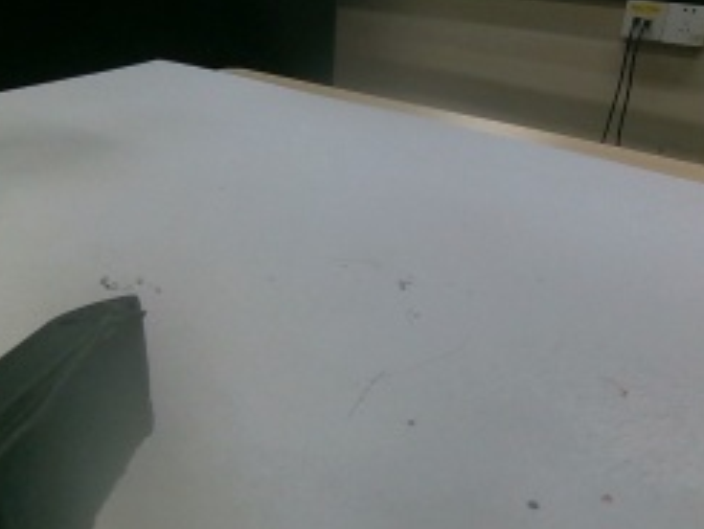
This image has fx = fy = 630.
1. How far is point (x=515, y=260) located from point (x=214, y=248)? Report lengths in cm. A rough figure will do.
15 cm
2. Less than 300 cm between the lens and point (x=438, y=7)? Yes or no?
Yes
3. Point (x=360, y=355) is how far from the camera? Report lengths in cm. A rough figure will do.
23 cm
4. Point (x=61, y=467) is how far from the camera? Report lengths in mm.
70 mm
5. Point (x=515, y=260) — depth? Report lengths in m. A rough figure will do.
0.30 m
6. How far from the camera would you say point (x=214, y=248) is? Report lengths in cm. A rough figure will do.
31 cm
